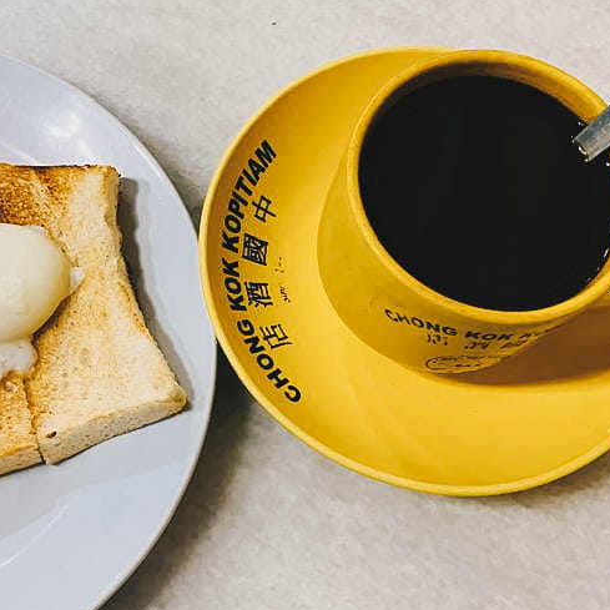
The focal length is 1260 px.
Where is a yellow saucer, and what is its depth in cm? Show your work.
Location: (362, 381)
Opposite edges: (203, 202), (604, 449)
Span in the image = √((604 − 203)² + (449 − 202)²) = 471 px
Real span ≈ 13.8 cm
Depth = focal length × real span / span in the image = 1260 × 13.8 / 471 = 36.9 cm
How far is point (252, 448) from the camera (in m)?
0.427
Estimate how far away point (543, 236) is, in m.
0.333
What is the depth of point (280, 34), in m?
0.470
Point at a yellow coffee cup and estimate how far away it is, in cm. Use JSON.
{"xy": [447, 317], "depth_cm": 32.4}
